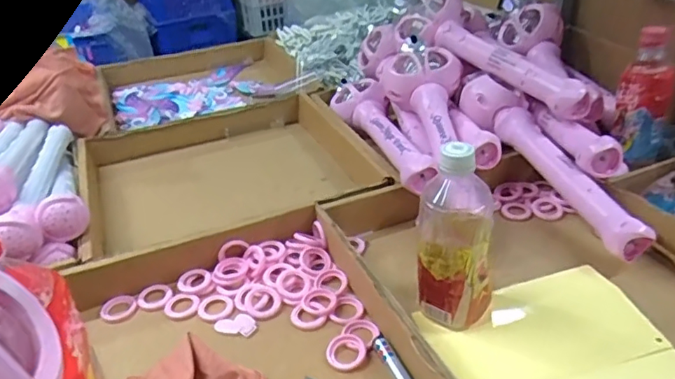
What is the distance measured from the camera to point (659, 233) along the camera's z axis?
612mm

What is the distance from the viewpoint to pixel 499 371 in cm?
49.6

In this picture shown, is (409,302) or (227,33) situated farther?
(227,33)

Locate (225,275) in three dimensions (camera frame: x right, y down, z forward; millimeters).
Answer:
(-128, 98, 625)

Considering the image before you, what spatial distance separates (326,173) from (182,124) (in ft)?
0.891

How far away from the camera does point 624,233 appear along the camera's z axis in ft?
1.932

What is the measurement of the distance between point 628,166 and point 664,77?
12.1cm

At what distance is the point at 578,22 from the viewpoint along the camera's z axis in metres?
0.874

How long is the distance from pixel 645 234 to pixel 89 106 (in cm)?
80.2

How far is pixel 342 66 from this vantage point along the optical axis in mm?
1055

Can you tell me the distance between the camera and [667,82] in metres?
0.690

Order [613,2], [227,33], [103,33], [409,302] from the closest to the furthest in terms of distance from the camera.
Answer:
[409,302]
[613,2]
[103,33]
[227,33]

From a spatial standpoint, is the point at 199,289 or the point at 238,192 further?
the point at 238,192

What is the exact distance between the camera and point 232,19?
2.231 m

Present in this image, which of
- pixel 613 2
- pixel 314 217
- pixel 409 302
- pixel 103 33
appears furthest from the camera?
pixel 103 33

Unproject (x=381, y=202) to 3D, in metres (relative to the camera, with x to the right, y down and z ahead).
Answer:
(0.058, 0.017, 0.717)

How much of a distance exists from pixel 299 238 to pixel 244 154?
0.888 feet

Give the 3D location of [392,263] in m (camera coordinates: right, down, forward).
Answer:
(0.064, 0.086, 0.638)

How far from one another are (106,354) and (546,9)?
2.476ft

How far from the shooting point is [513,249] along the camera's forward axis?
0.626m

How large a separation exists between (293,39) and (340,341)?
32.41 inches

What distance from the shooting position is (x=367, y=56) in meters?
0.930
